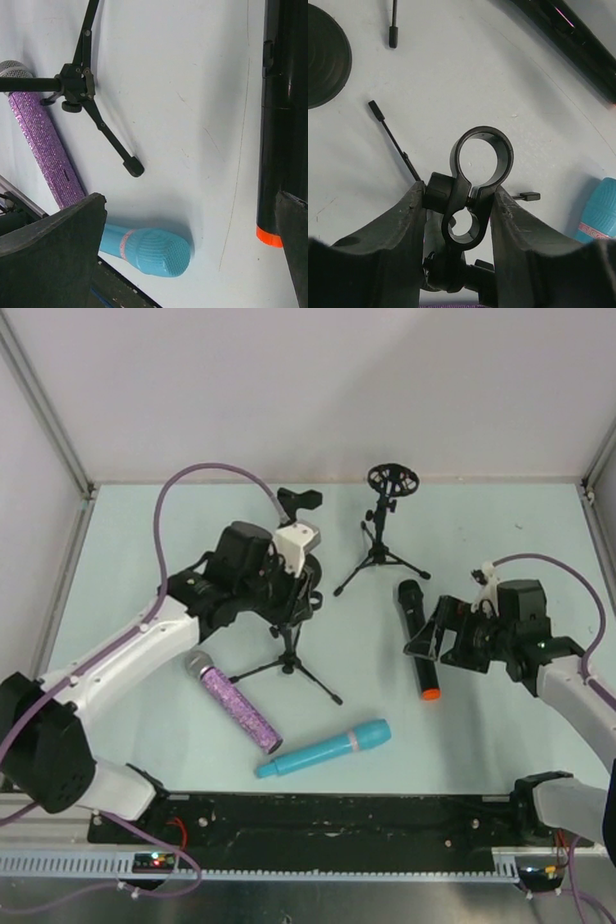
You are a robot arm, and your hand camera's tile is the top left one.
Taken left-right from the claw, the purple glitter microphone at (44, 146) is located 19.7 centimeters left.
The off-center distance of the black microphone at (291, 101) from the gripper centerline is 5.9 centimeters right.
The horizontal offset in the image from the tool tip to the turquoise microphone at (152, 250) is 3.5 centimeters left.
The black microphone at (291, 101) appears at a camera distance of 17.0 centimeters.
Ignoring sideways offset, the purple glitter microphone at (44, 146) is ahead of the fingertips along the tool axis by 18.3 centimeters.
